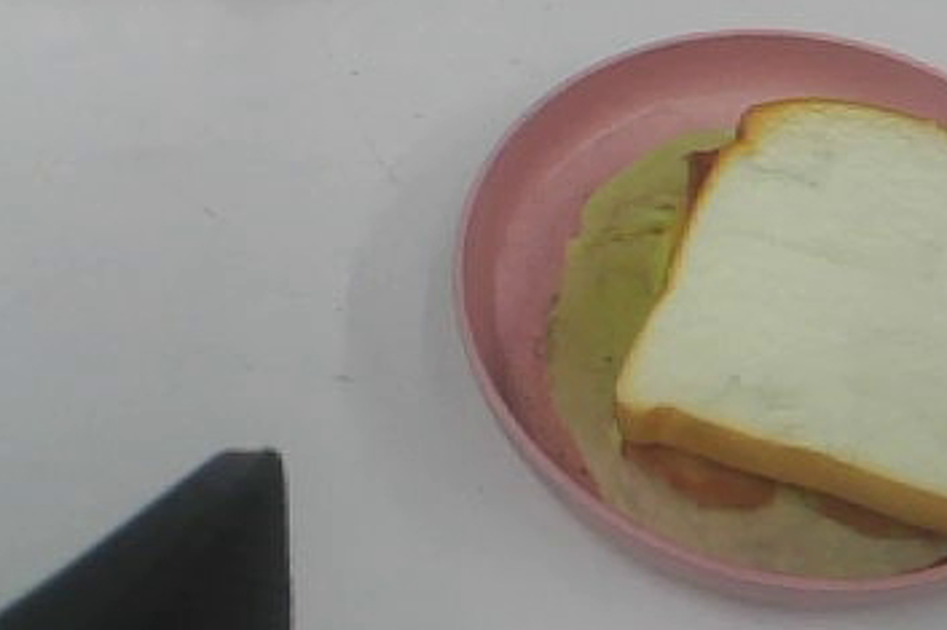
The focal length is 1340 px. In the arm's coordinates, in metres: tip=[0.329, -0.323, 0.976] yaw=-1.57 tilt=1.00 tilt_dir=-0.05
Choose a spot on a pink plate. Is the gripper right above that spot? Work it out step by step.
Pink plate: at (521, 231)
Where the gripper would land: below the image
Offset right in the image: about -0.023 m
Offset up in the image: about 0.204 m
Image right, in the arm's axes = (cos(yaw), sin(yaw)) = (cos(-1.57), sin(-1.57)) = (0.001, -1.000)
Image up, in the arm's axes = (-sin(yaw), cos(yaw)) = (1.000, 0.001)
Move = offset right * image right + offset up * image up = -0.023 * (0.001, -1.000) + 0.204 * (1.000, 0.001) = (0.204, 0.023) m
Goal = tip + move = (0.329, -0.323) + (0.204, 0.023) = (0.533, -0.300) m
Length of the move = sqrt(0.204^2 + 0.023^2) = 0.205 m
Lined up (within 0.02 m)? 0.205 >= 0.02, so no
